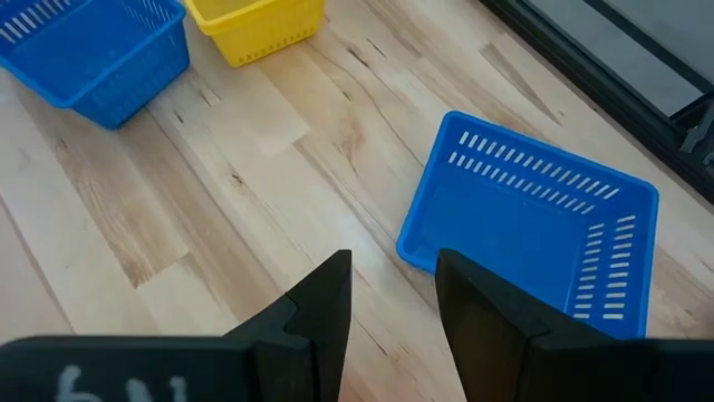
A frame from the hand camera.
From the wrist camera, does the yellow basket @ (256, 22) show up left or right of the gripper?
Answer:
left
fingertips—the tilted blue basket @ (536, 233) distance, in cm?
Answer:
21.3 cm
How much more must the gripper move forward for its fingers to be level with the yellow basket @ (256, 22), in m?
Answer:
0.218 m
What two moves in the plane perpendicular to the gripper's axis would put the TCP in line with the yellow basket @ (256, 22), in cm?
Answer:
9.1 cm left, 8.7 cm up
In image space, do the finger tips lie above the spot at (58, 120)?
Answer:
no
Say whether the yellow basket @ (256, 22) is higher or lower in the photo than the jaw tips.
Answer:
higher
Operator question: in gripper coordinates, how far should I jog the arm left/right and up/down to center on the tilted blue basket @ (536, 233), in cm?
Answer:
12.5 cm right, 6.6 cm down
